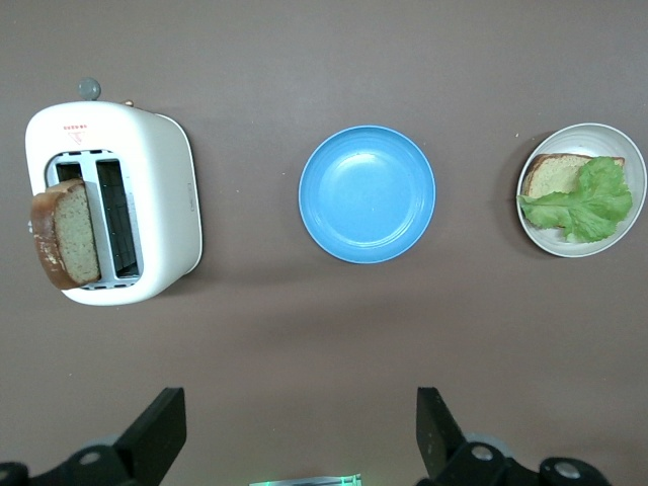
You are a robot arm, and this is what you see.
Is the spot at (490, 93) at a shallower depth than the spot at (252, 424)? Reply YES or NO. YES
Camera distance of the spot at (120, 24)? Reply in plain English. 530 mm.
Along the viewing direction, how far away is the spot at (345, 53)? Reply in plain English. I'd estimate 550 mm.
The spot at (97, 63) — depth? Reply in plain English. Maybe 538 mm.
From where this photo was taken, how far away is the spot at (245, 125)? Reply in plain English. 563 mm from the camera.
